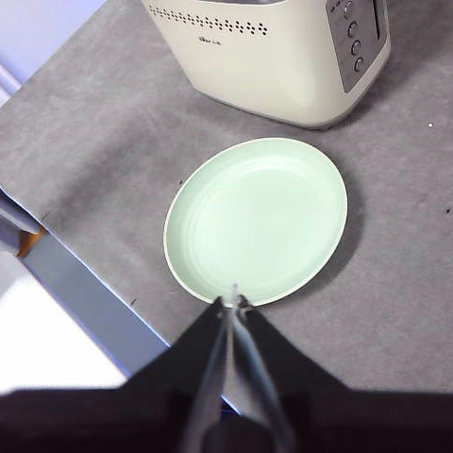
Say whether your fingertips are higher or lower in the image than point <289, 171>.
lower
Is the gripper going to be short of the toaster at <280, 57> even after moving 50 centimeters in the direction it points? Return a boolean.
false
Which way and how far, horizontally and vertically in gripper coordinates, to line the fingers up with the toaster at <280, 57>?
right 0.047 meters, then up 0.075 meters
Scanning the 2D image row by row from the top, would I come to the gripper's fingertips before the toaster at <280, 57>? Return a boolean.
false
